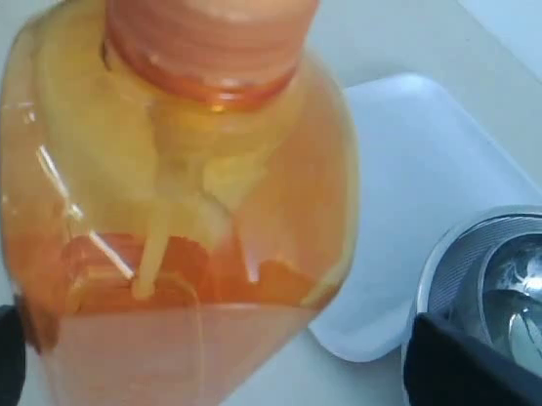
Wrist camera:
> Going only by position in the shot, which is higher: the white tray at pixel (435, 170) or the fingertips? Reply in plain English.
The white tray at pixel (435, 170) is higher in the shot.
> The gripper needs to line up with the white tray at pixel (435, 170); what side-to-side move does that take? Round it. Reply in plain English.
7 inches to the right, roughly.
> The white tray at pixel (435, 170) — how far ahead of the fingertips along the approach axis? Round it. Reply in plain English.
About 12 inches.
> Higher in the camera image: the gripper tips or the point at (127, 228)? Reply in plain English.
The point at (127, 228) is higher in the camera image.
